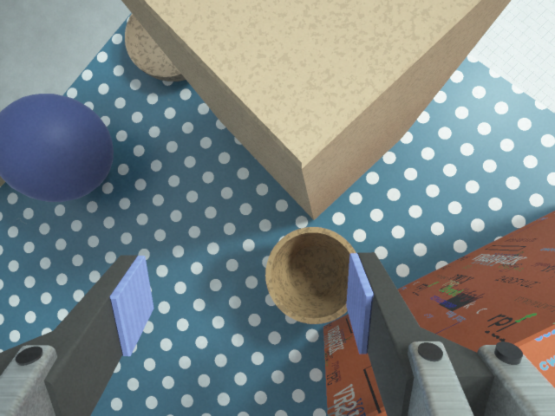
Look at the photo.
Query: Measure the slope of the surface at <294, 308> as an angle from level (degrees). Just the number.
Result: 81
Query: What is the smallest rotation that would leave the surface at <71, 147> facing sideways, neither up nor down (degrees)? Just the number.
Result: 40
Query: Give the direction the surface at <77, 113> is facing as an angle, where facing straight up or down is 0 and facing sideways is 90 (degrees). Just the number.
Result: 63
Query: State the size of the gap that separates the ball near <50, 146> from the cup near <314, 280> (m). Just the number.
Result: 0.119
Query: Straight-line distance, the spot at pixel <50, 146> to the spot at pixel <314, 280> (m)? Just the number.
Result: 0.171
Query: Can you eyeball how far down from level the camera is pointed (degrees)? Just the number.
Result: 82
